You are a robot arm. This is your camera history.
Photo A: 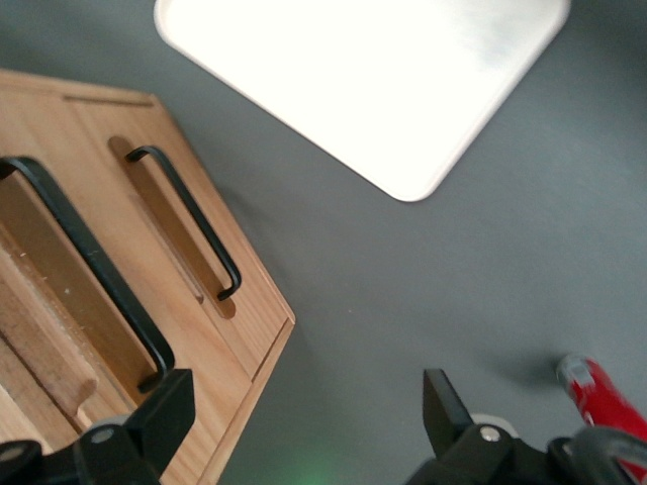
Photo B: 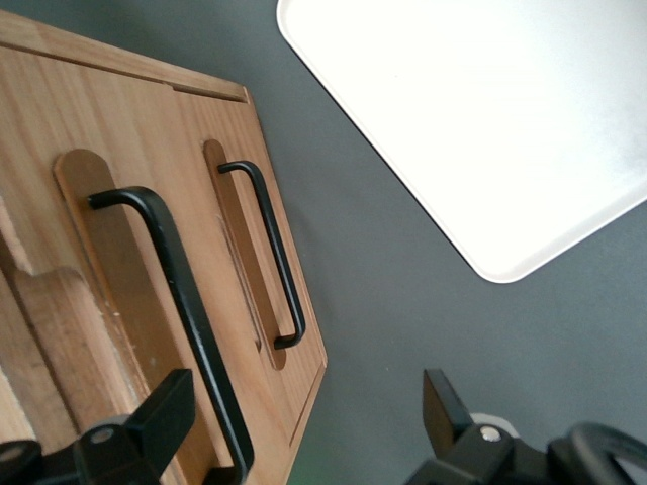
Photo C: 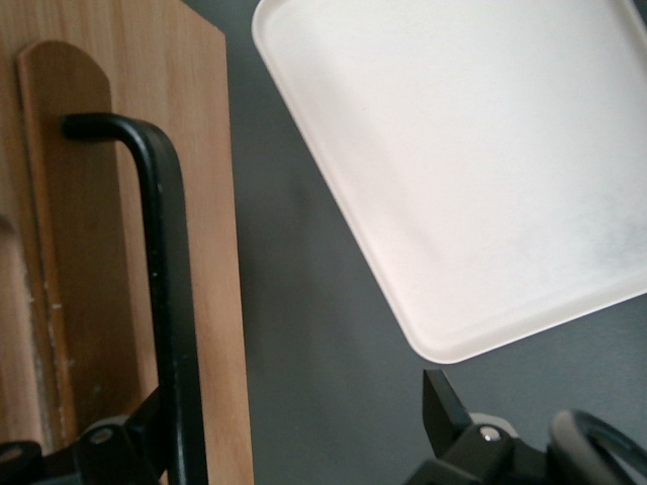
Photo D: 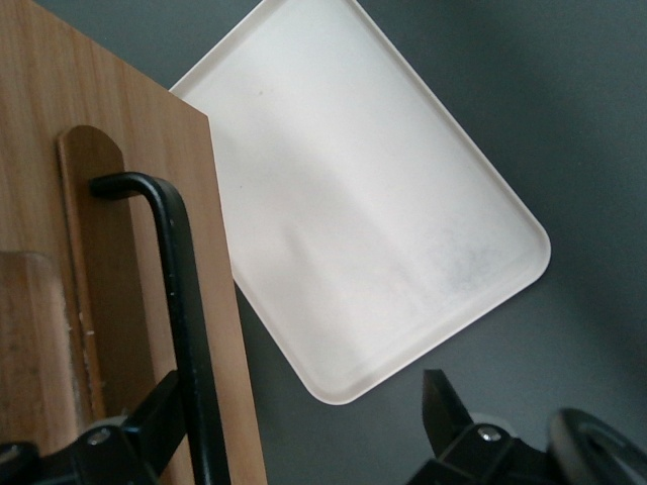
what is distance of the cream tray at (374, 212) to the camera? around 38.4 centimetres
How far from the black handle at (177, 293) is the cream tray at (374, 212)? around 27.2 centimetres
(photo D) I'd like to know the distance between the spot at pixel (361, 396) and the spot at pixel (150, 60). around 43.8 centimetres
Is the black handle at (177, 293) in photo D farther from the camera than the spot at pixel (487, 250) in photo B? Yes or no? no
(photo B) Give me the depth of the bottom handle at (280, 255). around 33.2 centimetres
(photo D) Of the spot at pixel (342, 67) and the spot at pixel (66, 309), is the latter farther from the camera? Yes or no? no
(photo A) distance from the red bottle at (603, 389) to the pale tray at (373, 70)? around 44.6 centimetres
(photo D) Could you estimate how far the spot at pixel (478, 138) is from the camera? around 36.0 centimetres
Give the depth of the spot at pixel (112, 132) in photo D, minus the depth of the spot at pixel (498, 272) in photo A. -30.8 centimetres
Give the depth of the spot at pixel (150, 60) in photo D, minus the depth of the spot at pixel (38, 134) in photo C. 32.7 centimetres
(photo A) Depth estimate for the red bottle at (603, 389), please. around 44.0 centimetres
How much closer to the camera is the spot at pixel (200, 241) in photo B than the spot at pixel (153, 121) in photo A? 17.8 centimetres
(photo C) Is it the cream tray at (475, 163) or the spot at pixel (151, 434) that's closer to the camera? the spot at pixel (151, 434)
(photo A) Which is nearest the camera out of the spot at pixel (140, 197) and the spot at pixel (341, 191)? the spot at pixel (140, 197)
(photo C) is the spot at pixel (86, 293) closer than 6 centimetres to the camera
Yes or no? no
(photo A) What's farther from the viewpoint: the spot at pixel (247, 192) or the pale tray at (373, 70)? the spot at pixel (247, 192)
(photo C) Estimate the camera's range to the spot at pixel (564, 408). around 34.9 centimetres
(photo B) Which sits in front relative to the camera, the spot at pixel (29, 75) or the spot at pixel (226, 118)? the spot at pixel (29, 75)
